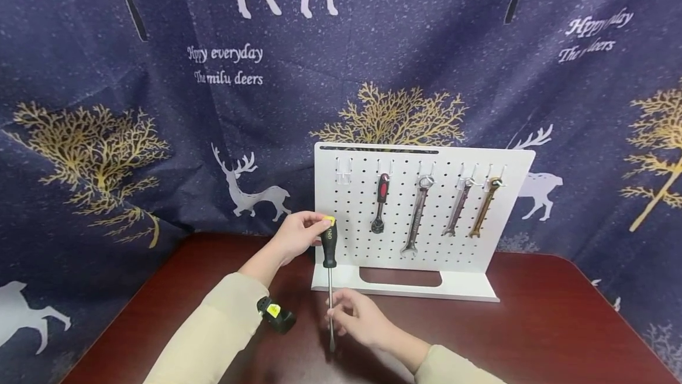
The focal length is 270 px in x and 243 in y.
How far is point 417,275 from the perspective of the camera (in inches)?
24.79

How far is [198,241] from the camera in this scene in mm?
845

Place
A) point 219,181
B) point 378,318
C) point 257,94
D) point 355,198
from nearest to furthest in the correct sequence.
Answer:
point 378,318
point 257,94
point 355,198
point 219,181

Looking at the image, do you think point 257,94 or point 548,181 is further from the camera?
point 548,181

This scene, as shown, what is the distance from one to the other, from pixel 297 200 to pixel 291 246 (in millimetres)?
234

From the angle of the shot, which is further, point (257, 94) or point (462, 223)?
point (462, 223)

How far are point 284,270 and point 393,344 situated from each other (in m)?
0.323

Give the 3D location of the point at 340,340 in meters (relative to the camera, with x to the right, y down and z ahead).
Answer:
(-0.002, 0.298, 0.488)

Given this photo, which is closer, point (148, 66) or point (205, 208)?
point (148, 66)

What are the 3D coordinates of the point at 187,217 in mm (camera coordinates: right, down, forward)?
(-369, 69, 650)

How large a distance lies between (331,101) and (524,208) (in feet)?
1.706

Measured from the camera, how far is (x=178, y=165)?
1.893 ft

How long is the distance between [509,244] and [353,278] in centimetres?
41.2

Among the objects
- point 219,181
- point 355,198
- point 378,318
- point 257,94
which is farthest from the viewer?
point 219,181

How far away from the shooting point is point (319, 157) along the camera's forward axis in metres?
0.525

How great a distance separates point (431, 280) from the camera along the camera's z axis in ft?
2.014

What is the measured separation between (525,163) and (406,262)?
325 millimetres

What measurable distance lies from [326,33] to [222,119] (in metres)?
0.240

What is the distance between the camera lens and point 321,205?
57.5 cm

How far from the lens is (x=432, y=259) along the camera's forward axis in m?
0.626

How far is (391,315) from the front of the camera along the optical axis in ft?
1.769

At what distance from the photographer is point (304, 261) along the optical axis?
636mm

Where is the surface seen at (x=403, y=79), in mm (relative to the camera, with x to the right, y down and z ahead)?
(100, -201, 447)
